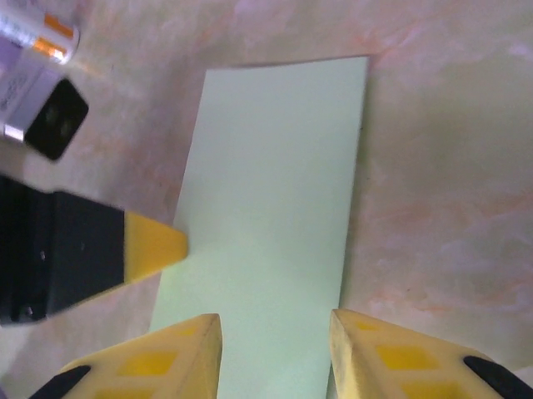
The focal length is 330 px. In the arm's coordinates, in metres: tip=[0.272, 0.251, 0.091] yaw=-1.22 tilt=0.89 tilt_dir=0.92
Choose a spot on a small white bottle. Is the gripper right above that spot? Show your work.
Small white bottle: pixel (33, 34)
Spot straight below the gripper: (365, 310)
Offset right in the image ≈ -0.330 m
Offset up in the image ≈ 0.299 m
Image right, in the arm's axes = (cos(yaw), sin(yaw)) = (cos(-1.22), sin(-1.22)) = (0.344, -0.939)
Image up, in the arm's axes = (-sin(yaw), cos(yaw)) = (0.939, 0.344)
Move = offset right * image right + offset up * image up = -0.330 * (0.344, -0.939) + 0.299 * (0.939, 0.344) = (0.167, 0.413) m
New position = tip + move = (0.272, 0.251) + (0.167, 0.413) = (0.439, 0.664) m
Length of the move = sqrt(0.167^2 + 0.413^2) = 0.445 m
Lined up (within 0.02 m)? 0.445 >= 0.02, so no
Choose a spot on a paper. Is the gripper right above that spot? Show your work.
Paper: pixel (275, 184)
Spot straight below the gripper: (365, 310)
Offset right in the image ≈ -0.047 m
Offset up in the image ≈ 0.073 m
Image right, in the arm's axes = (cos(yaw), sin(yaw)) = (cos(-1.22), sin(-1.22)) = (0.344, -0.939)
Image up, in the arm's axes = (-sin(yaw), cos(yaw)) = (0.939, 0.344)
Move = offset right * image right + offset up * image up = -0.047 * (0.344, -0.939) + 0.073 * (0.939, 0.344) = (0.052, 0.069) m
New position = tip + move = (0.272, 0.251) + (0.052, 0.069) = (0.324, 0.320) m
Length of the move = sqrt(0.052^2 + 0.069^2) = 0.086 m
Lined up (within 0.02 m)? 0.086 >= 0.02, so no
